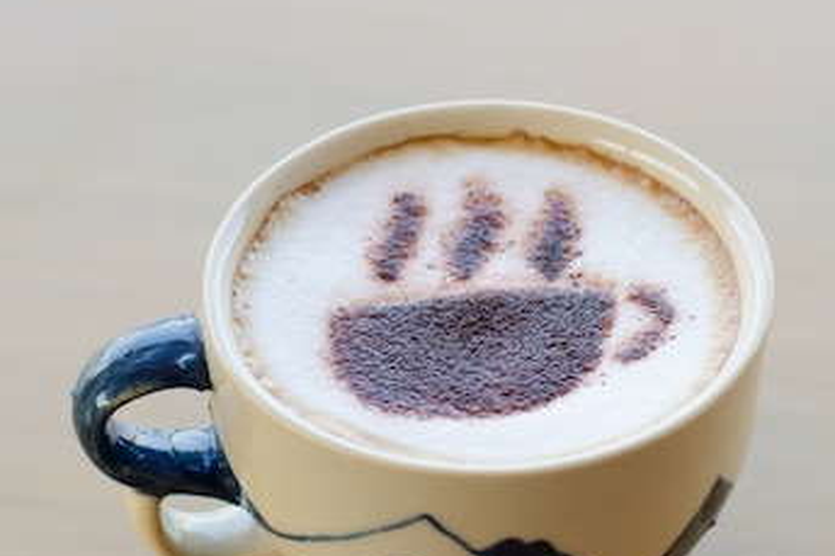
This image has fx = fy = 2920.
Question: How far away does the coffee cup sit from the point where this was shot? (Unit: cm)
Answer: 50.8 cm.

Question: What is the distance between the camera and the ceramic mug? (Unit: cm)
Answer: 47.5 cm.

Question: Under 70 cm from the camera, the cup rim?
Answer: Yep.

